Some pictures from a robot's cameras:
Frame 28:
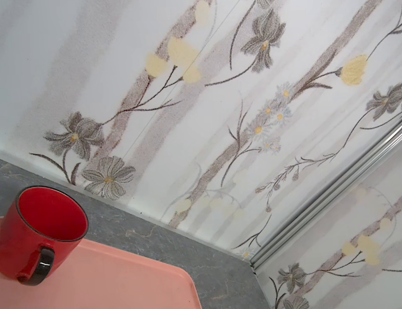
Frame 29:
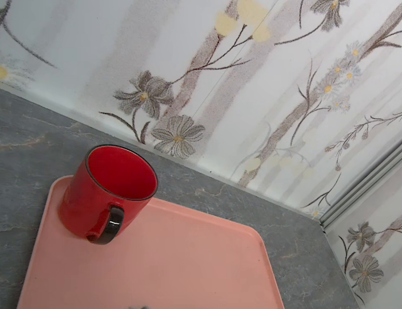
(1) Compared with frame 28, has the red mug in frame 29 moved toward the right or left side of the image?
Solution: right
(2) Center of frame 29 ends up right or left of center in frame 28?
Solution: left
